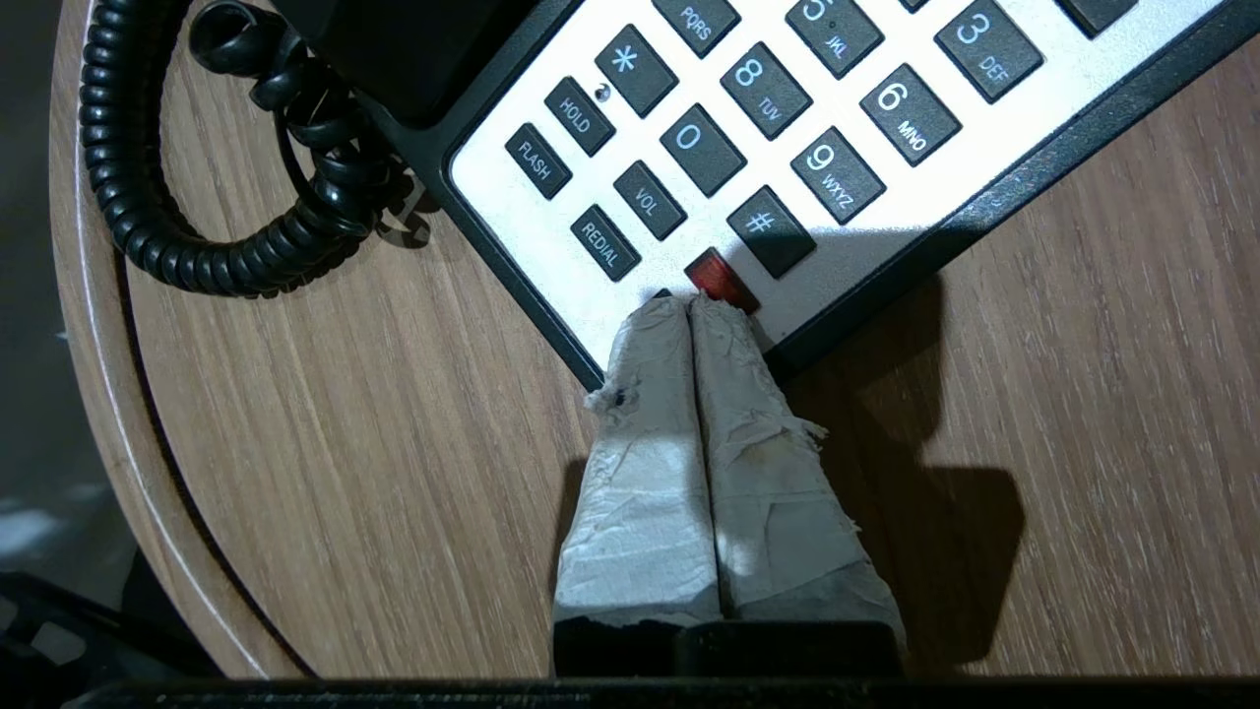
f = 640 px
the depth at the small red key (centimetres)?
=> 12.3 centimetres
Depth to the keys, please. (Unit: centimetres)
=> 11.3 centimetres
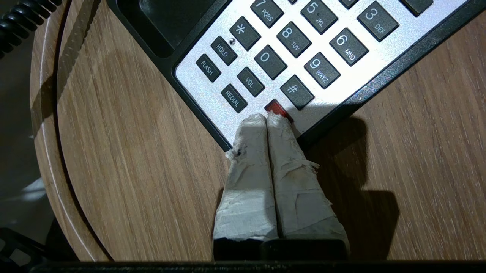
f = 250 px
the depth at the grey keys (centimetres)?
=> 11.8 centimetres
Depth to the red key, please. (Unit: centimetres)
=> 12.6 centimetres
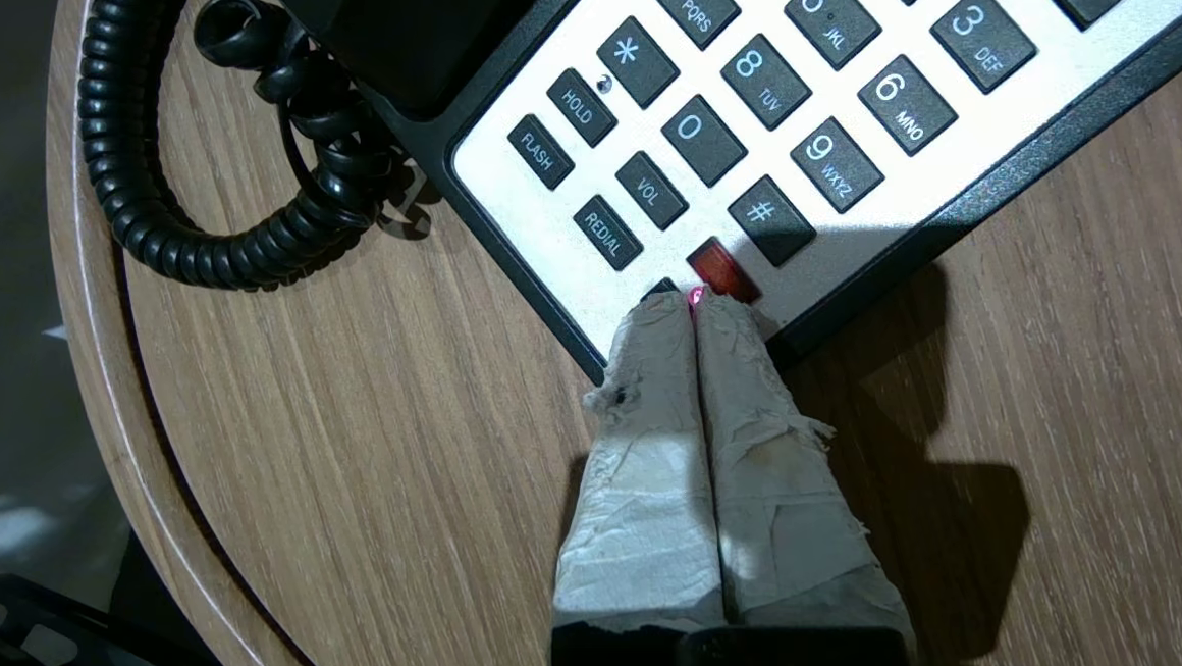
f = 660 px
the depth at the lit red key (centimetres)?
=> 12.9 centimetres
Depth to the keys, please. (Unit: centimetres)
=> 11.9 centimetres
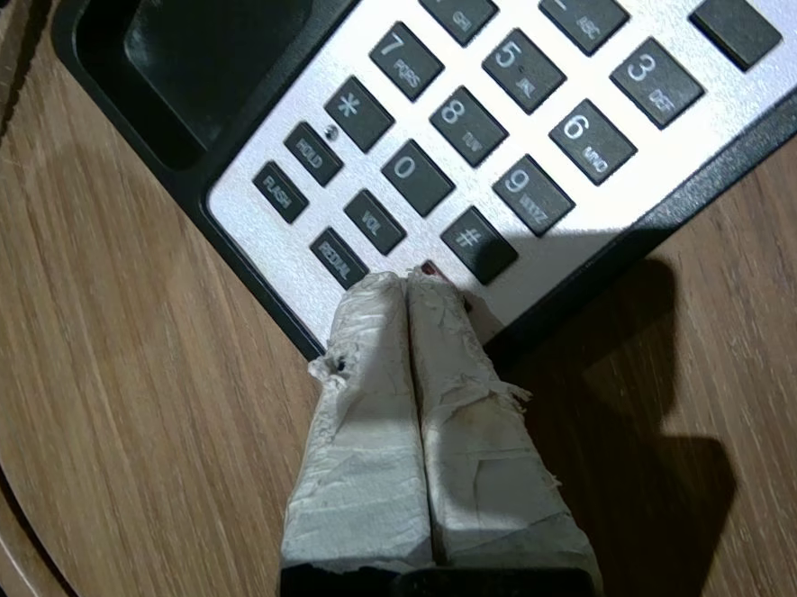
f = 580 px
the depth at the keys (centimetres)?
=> 12.2 centimetres
